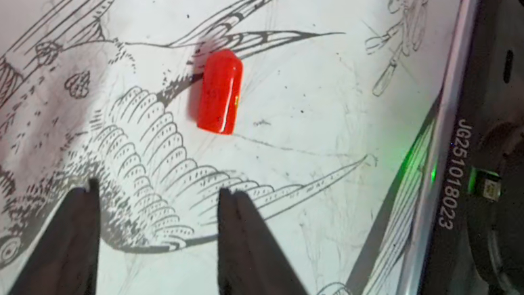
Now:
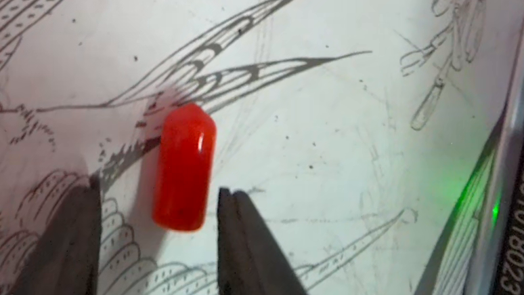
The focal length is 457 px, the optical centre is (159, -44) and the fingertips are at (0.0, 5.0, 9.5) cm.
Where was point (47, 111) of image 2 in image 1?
[132, 45]
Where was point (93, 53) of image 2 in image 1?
[162, 9]
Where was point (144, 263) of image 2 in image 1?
[189, 162]
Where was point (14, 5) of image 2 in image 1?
out of view
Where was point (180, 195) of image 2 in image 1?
[216, 114]
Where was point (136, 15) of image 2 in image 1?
out of view
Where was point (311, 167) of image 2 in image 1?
[302, 111]
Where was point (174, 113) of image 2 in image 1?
[212, 58]
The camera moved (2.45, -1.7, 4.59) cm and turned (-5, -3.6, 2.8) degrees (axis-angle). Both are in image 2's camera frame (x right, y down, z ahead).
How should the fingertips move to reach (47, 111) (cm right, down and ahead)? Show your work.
Match in image 1: (132, 45)
Lens distortion: small
With the camera's turn undone = (132, 45) rotated by (5, 3.6, -2.8) degrees = (164, 5)
Parallax in x = 164 − 47 = 117 px
Pixels from centre = 164 − 159 = 5 px
Depth = (focal length × move right − pixels from centre × move ahead) ÷ parallax = (457 × 2.45 − 5 × 4.59) ÷ 117 = (1119.65 − 22.95) ÷ 117 = 1096.7 ÷ 117 = 9.4 cm
Right of the camera ≈ -2.3 cm
Down from the camera ≈ 3.0 cm
From the fingertips = (right, down, depth) − fingertips = (-2.3, 3.0, 9.4) − (0.0, 5.0, 9.5) = (-2.3, -2.0, -0.1) cm
Would the fingertips close on that exact spot? no
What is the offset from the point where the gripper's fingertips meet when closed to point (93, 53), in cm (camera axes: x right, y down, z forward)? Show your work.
Match in image 1: (162, 9)
Lens distortion: small
With the camera's turn undone = (162, 9) rotated by (5, 3.6, -2.8) degrees = (192, -32)
Parallax in x = 192 − 93 = 99 px
Pixels from centre = 192 − 159 = 33 px
Depth = (focal length × move right − pixels from centre × move ahead) ÷ parallax = (457 × 2.45 − 33 × 4.59) ÷ 99 = (1119.65 − 151.47) ÷ 99 = 968.18 ÷ 99 = 9.8 cm
Right of the camera ≈ -1.4 cm
Down from the camera ≈ 1.9 cm
From the fingertips = (right, down, depth) − fingertips = (-1.4, 1.9, 9.8) − (0.0, 5.0, 9.5) = (-1.4, -3.1, 0.3) cm
Would the fingertips close on that exact spot? no
